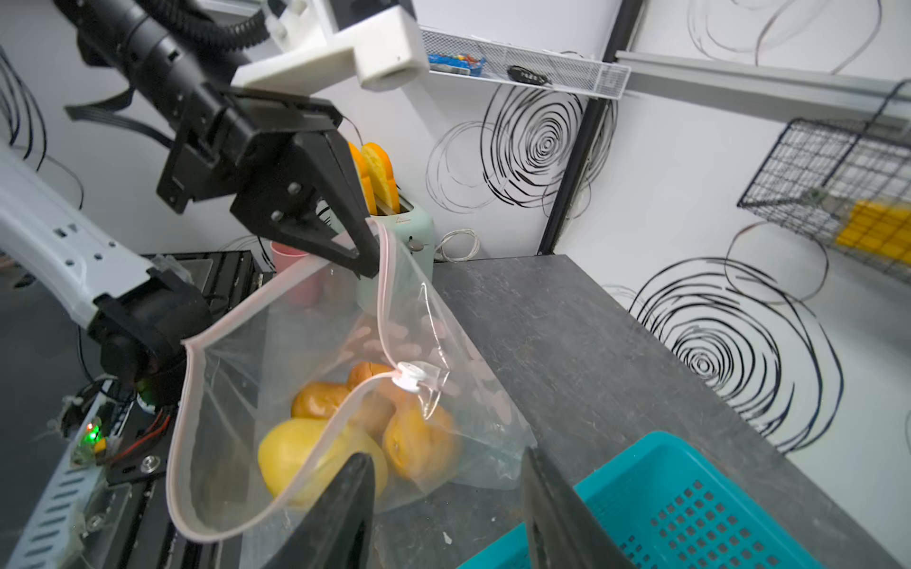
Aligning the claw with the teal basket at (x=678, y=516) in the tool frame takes 23.8 cm right and 26.0 cm down.
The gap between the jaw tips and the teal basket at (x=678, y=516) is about 37.7 cm.
